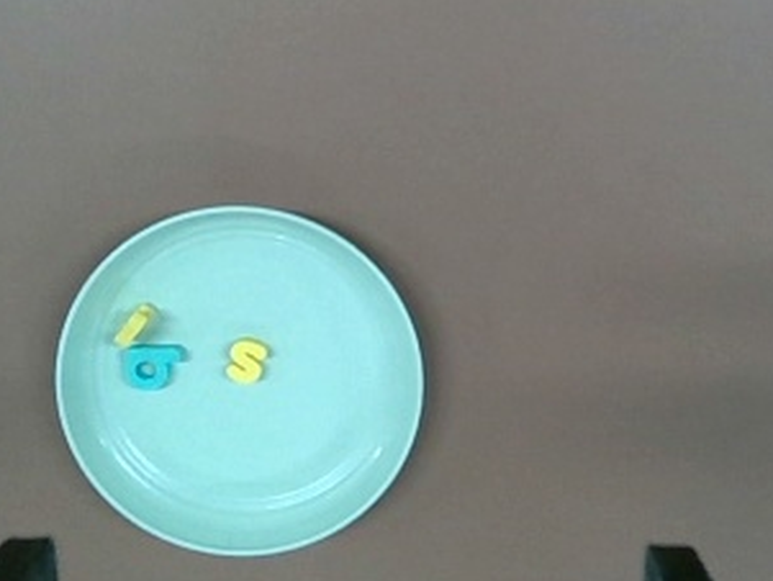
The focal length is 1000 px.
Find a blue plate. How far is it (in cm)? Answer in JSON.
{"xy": [227, 469], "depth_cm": 56.8}
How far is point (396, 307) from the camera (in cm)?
53.8
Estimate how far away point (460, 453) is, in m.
0.576
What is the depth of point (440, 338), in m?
0.564
